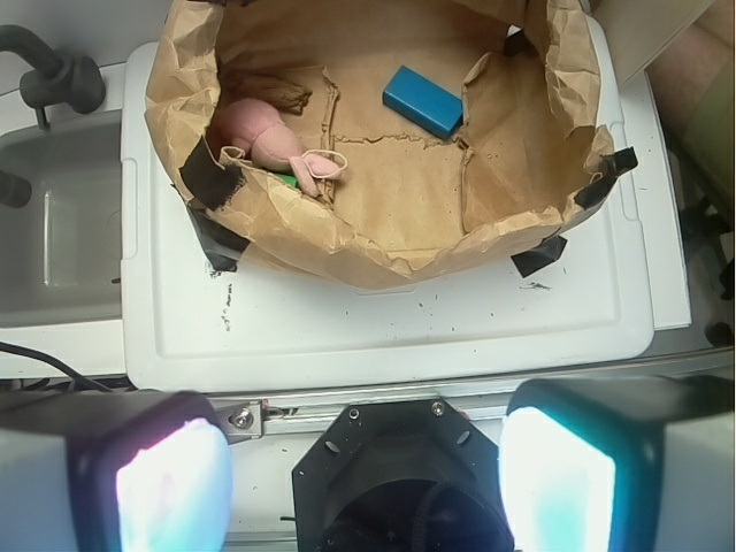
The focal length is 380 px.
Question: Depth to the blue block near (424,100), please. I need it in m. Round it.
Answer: 0.29 m

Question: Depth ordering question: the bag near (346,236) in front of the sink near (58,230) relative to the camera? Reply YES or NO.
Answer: YES

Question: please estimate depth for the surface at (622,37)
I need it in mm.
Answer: 283 mm

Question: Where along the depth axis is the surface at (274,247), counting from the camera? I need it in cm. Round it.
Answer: 19 cm

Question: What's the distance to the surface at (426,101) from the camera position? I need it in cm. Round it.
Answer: 29 cm

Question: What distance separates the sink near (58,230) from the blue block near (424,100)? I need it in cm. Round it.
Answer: 39 cm

